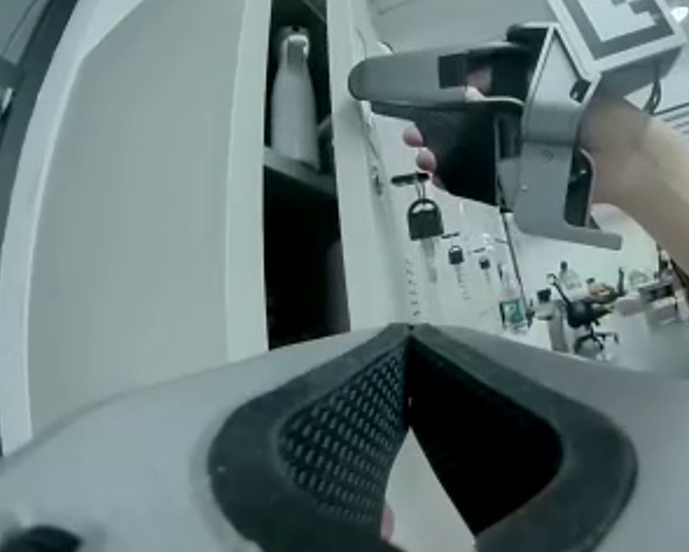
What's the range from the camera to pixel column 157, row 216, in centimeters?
I'd estimate 24.6 cm.
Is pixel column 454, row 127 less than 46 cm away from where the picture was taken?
Yes
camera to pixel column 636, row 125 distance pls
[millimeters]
I'd say 144 mm.
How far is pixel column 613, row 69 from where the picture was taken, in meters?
About 0.116 m from the camera.
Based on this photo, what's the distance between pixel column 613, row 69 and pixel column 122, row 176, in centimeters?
Close to 36.9 cm.
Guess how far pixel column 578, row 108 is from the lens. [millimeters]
The depth is 128 mm.
